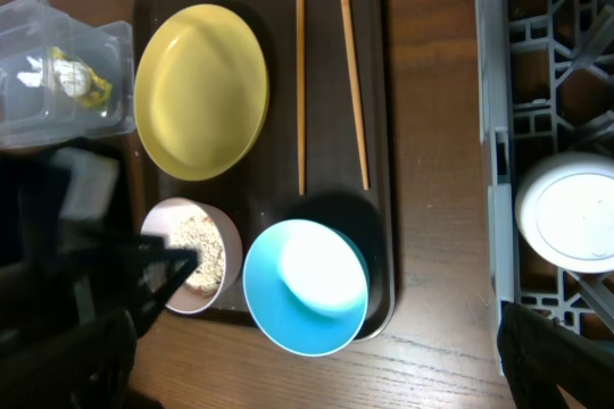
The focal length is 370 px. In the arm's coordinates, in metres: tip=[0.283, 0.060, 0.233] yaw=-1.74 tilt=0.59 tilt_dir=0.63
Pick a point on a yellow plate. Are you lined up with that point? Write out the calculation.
Yellow plate: pixel (202, 86)
Where the gripper would land: (433, 236)
Error right in the picture ≈ -0.243 m
Error up in the picture ≈ 0.152 m
Picture right, in the arm's axes = (cos(yaw), sin(yaw)) = (cos(-1.74), sin(-1.74)) = (-0.168, -0.986)
Picture up, in the arm's axes = (-sin(yaw), cos(yaw)) = (0.986, -0.168)
Move = error right · picture right + error up · picture up = -0.243 · (-0.168, -0.986) + 0.152 · (0.986, -0.168) = (0.191, 0.214) m
New position = tip + move = (0.283, 0.060) + (0.191, 0.214) = (0.474, 0.274) m
Length of the move = √(0.191² + 0.214²) = 0.287 m
Lined up (within 0.02 m)? 0.287 ≥ 0.02, so no
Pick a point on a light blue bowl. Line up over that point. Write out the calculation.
Light blue bowl: pixel (306, 274)
Where the gripper would land: (433, 236)
Error right in the picture ≈ -0.119 m
Error up in the picture ≈ -0.044 m
Picture right, in the arm's axes = (cos(yaw), sin(yaw)) = (cos(-1.74), sin(-1.74)) = (-0.168, -0.986)
Picture up, in the arm's axes = (-sin(yaw), cos(yaw)) = (0.986, -0.168)
Move = error right · picture right + error up · picture up = -0.119 · (-0.168, -0.986) + (-0.044) · (0.986, -0.168) = (-0.023, 0.125) m
New position = tip + move = (0.283, 0.060) + (-0.023, 0.125) = (0.260, 0.185) m
Length of the move = √((-0.023)² + 0.125²) = 0.127 m
Lined up before the move (within 0.02 m)? 0.127 ≥ 0.02, so no
